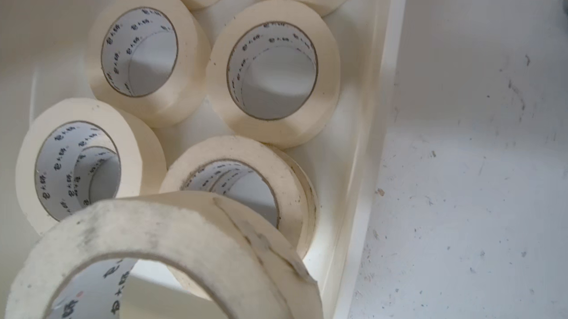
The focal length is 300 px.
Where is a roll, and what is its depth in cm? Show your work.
Pixel: (283, 118)
Edges: (212, 50), (339, 91)
Span in the image = sqrt((339 - 212)^2 + (91 - 50)^2) = 133 px
Real span: about 11.6 cm
Depth = focal length * real span / span in the image = 300 * 11.6 / 133 = 26.2 cm
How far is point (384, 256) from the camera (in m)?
0.27
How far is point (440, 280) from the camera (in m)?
0.26
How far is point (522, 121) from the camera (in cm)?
25.6
